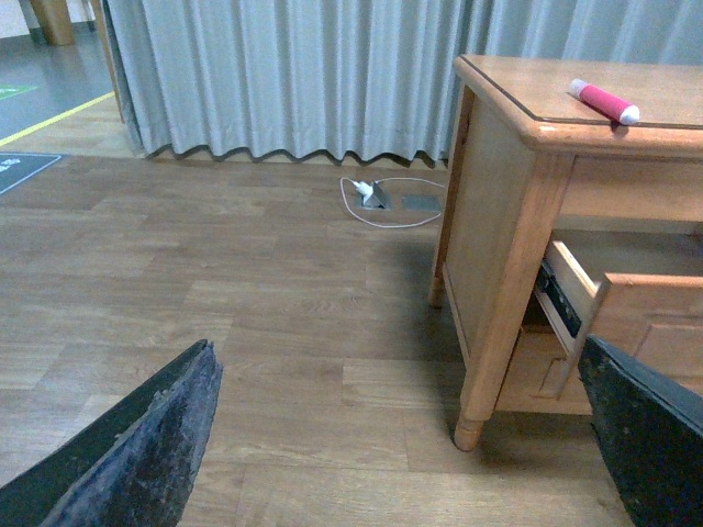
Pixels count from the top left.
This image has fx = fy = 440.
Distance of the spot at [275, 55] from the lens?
1.561m
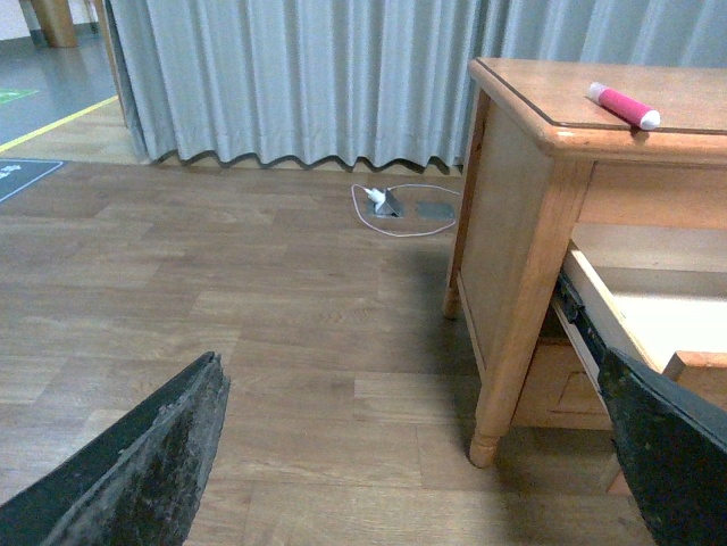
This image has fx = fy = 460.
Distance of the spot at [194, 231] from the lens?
1.316m
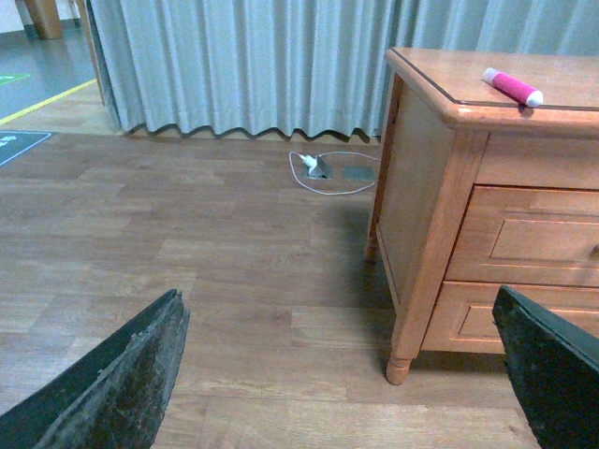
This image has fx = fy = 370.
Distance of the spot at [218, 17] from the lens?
1.490m
